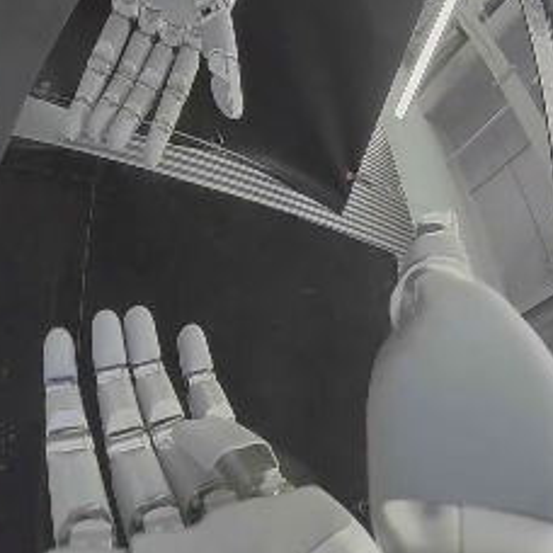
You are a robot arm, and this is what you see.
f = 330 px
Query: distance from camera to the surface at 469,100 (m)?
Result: ~2.33 m
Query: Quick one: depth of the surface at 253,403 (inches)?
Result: ~32 in
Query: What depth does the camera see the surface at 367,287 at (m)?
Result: ~1.22 m
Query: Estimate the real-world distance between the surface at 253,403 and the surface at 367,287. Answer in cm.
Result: ~63 cm
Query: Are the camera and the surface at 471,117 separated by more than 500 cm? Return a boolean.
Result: False
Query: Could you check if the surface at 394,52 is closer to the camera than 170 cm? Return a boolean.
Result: True
